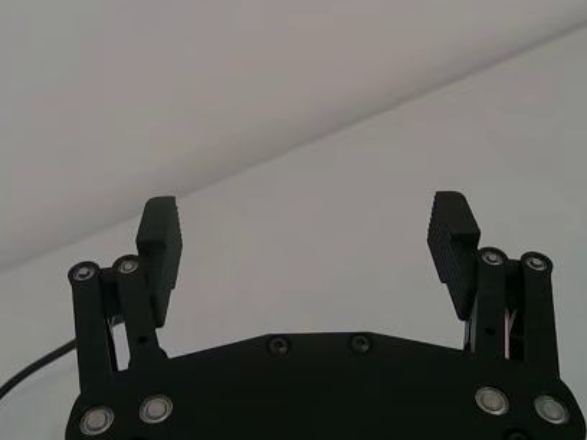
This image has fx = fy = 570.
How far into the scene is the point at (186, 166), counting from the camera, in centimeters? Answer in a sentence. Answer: The distance between the lens and the point at (186, 166) is 45.5 centimeters.
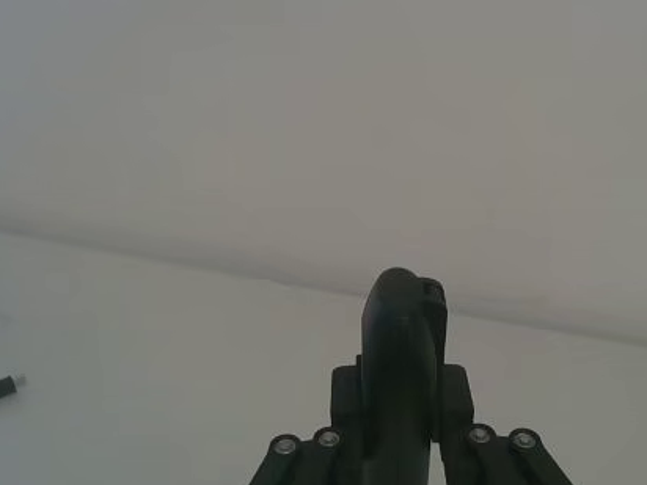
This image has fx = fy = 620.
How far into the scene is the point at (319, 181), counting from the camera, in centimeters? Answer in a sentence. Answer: The distance between the lens and the point at (319, 181) is 53.5 centimeters.
